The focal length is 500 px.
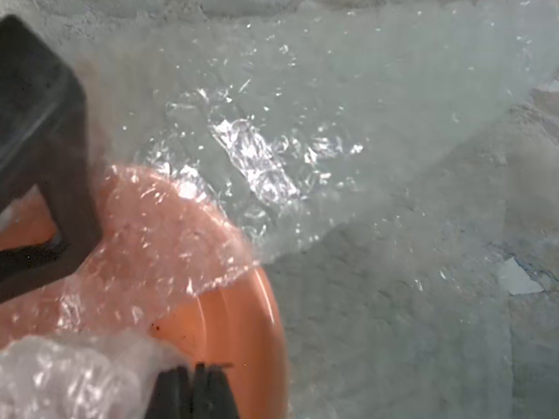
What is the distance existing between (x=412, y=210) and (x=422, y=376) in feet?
0.217

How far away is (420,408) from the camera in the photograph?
24.3cm

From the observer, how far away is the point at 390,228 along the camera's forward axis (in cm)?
25.1

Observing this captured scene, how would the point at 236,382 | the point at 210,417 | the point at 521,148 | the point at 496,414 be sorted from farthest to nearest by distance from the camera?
1. the point at 521,148
2. the point at 496,414
3. the point at 236,382
4. the point at 210,417

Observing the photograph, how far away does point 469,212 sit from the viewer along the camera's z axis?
26.4cm

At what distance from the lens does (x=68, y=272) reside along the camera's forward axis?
0.121 meters

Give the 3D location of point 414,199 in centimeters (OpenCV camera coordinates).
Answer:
(6.1, -0.7, 25.7)

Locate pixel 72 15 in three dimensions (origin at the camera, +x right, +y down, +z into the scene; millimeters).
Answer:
(-98, -86, 216)

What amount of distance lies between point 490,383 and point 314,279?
0.280 feet

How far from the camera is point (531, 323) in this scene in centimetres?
26.5

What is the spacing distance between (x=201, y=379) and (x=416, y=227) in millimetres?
179

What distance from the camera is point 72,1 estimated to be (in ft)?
0.712

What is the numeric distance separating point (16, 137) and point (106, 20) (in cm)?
17.6

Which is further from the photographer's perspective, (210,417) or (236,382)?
(236,382)

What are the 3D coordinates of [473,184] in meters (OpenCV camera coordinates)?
(0.090, -0.014, 0.267)

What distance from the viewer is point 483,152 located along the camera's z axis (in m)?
0.271

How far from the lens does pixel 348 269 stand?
0.243m

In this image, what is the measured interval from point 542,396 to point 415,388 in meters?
0.058

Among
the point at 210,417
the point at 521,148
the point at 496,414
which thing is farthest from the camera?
the point at 521,148

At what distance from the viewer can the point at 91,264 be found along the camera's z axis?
12.6 cm

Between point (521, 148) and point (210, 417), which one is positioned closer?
point (210, 417)

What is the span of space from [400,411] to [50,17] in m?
0.224

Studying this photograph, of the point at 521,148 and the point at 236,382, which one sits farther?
the point at 521,148
